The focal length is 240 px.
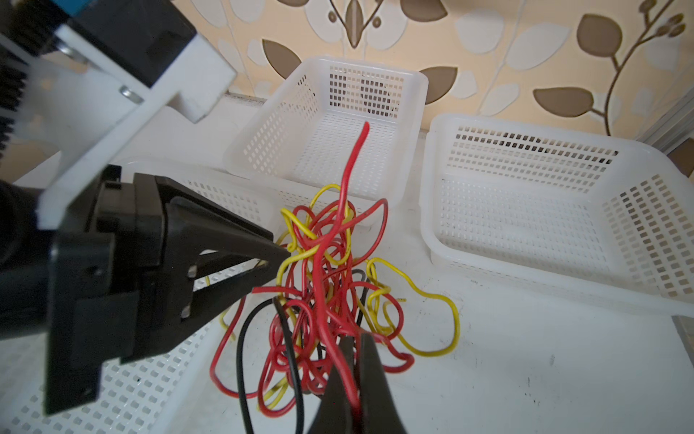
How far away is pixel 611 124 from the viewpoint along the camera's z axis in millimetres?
473

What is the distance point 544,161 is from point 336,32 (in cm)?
45.1

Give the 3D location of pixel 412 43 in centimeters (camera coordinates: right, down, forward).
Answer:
(10.9, -30.1, 46.9)

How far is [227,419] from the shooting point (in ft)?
0.873

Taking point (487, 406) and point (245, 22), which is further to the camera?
point (245, 22)

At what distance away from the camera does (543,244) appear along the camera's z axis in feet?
1.280

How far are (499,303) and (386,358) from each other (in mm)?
175

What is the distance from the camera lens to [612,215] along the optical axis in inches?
15.69

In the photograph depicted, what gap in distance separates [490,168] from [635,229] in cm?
21.5

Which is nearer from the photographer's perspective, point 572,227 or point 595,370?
point 595,370

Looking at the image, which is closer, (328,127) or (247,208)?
(247,208)

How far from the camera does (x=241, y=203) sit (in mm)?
332

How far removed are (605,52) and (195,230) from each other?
62.1cm

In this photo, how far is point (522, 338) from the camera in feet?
1.039

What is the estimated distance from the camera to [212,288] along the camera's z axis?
138 millimetres

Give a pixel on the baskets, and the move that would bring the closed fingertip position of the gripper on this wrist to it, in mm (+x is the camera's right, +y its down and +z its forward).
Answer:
(526,210), offset (300, -50, 332)

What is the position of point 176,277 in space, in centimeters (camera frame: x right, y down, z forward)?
(-7.8, 2.7, 10.6)

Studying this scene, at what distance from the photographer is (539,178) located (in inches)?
17.22
